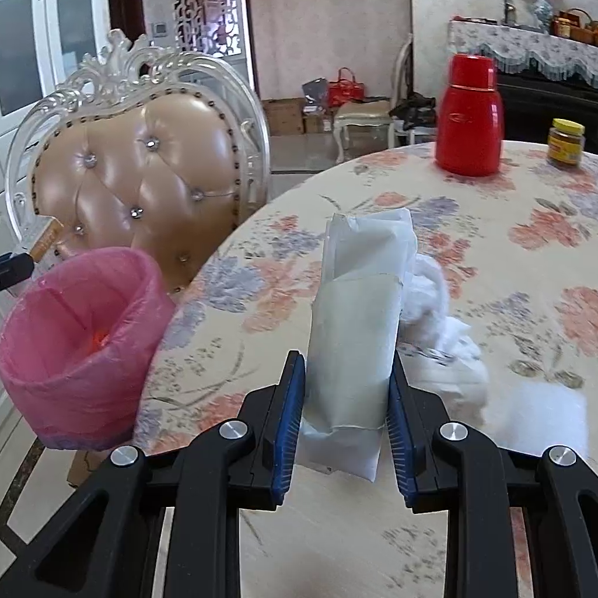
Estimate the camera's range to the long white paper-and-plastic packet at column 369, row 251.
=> approximately 12.4 cm
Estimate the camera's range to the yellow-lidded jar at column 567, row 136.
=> approximately 65.3 cm
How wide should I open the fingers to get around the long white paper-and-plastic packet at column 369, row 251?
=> approximately 2.8 cm
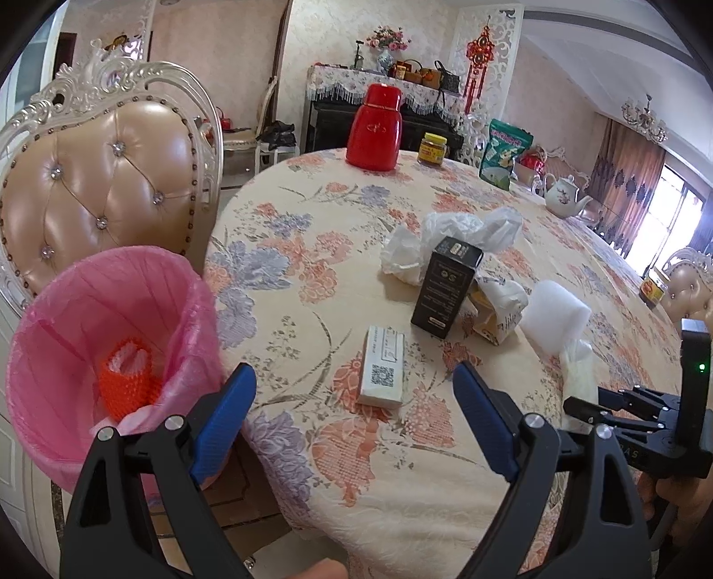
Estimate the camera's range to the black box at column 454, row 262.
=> approximately 20.5 cm
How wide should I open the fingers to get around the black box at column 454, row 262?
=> approximately 3.8 cm
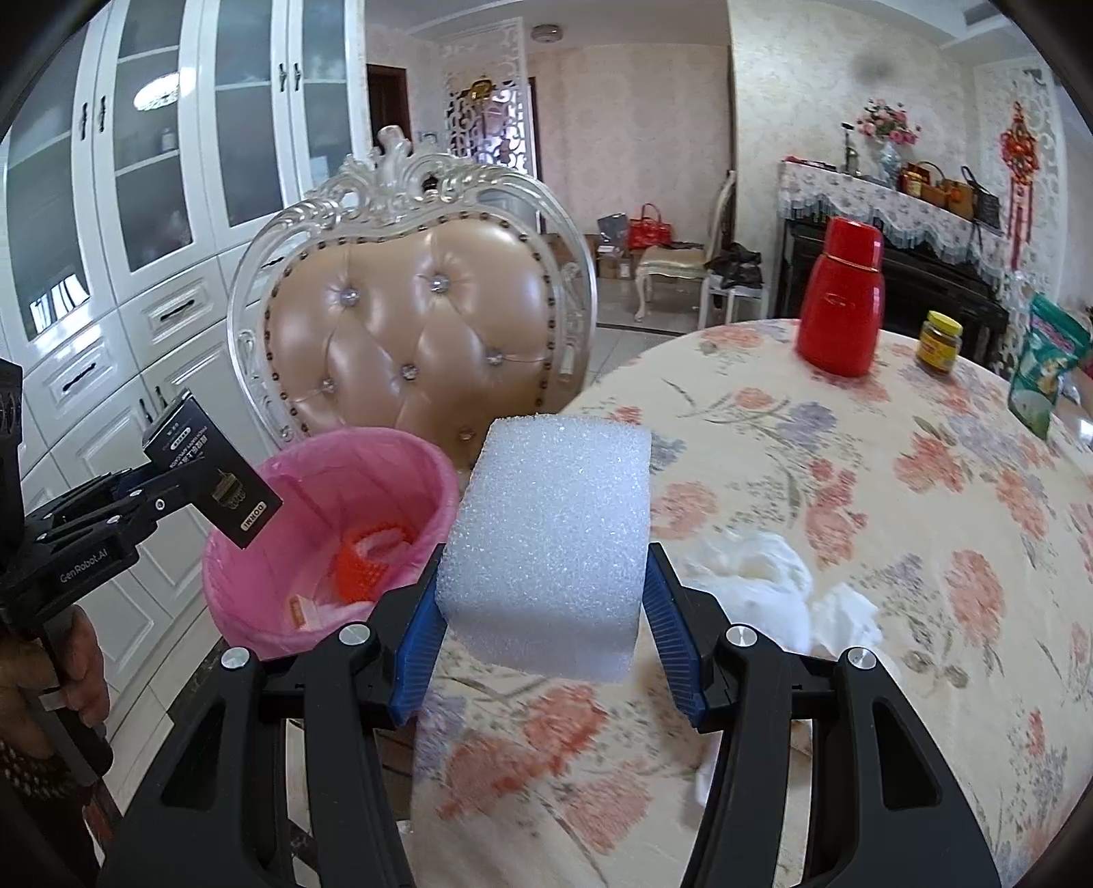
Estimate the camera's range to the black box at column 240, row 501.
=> approximately 17.9 cm
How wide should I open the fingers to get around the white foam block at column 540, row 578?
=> approximately 5.0 cm
